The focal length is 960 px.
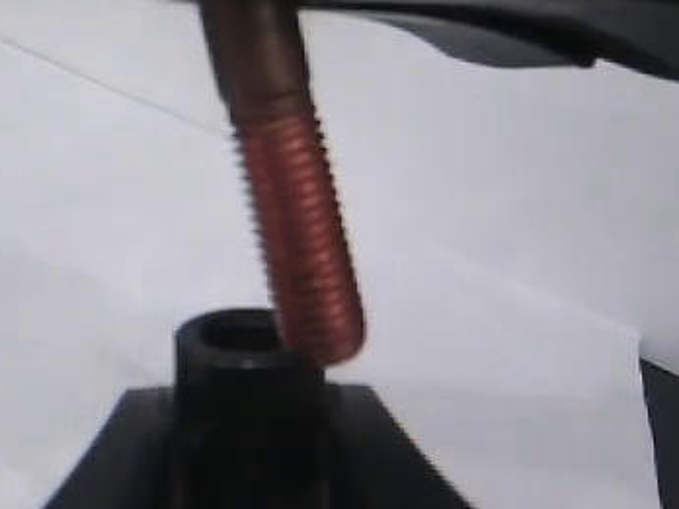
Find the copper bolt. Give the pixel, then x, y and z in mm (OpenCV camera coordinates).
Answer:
[295,233], at (-5, -2, 103)

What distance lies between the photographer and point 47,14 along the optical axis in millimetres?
645

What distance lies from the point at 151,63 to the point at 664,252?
0.356 m

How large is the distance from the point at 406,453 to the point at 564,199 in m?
0.556

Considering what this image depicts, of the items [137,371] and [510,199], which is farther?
[510,199]

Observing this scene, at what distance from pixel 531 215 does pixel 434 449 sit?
0.667ft

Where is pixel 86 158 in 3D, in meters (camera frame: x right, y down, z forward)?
(-0.161, -0.061, 0.599)

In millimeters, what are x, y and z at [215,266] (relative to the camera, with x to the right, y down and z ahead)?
(-73, 7, 562)

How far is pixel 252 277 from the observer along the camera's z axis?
568mm

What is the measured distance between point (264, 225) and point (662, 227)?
568 mm

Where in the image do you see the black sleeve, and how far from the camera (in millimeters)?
(246, 486), 106 millimeters

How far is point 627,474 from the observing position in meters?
0.557

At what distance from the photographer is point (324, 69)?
0.625 meters

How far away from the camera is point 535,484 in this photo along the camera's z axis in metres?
0.517

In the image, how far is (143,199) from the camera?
1.927ft

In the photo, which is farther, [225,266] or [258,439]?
[225,266]

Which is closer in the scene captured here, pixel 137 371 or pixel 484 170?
pixel 137 371

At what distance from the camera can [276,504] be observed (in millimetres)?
107

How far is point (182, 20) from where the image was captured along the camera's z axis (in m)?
0.620
